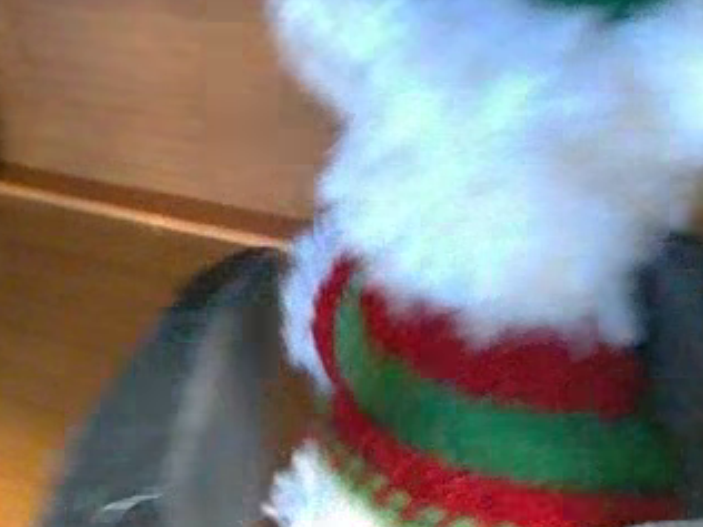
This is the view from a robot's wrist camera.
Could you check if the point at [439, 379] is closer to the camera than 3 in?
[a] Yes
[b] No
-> b
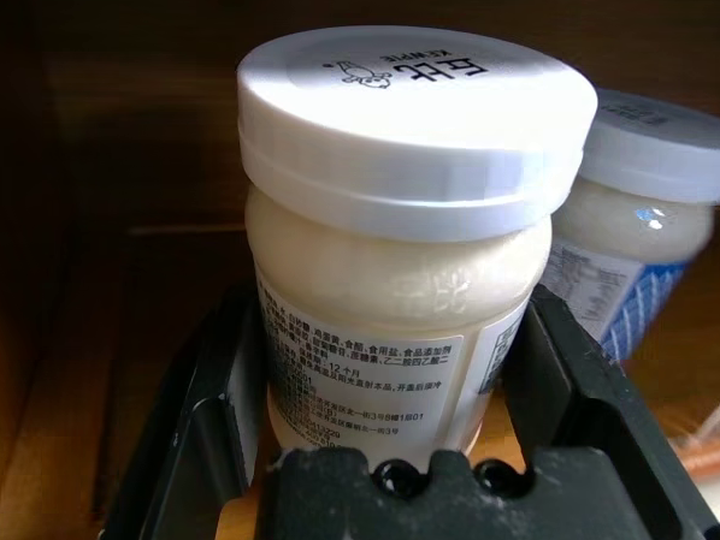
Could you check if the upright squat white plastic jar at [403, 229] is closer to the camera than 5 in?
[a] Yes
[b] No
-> a
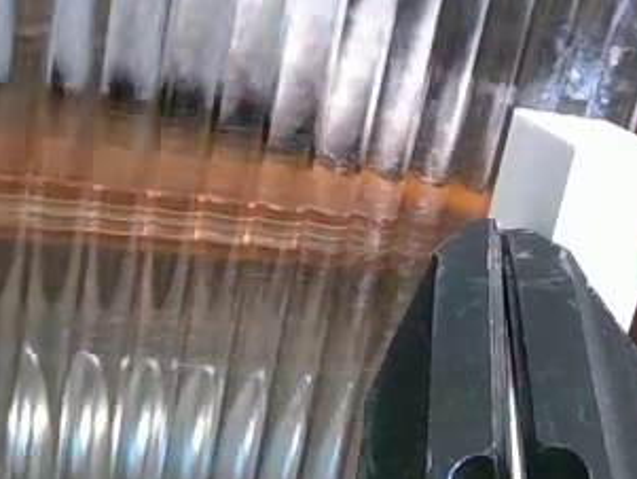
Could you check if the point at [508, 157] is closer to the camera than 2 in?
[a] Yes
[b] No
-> b
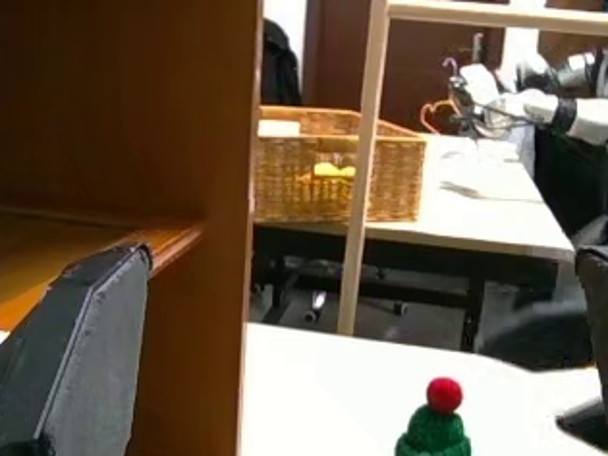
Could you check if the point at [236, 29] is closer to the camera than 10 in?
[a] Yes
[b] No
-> b
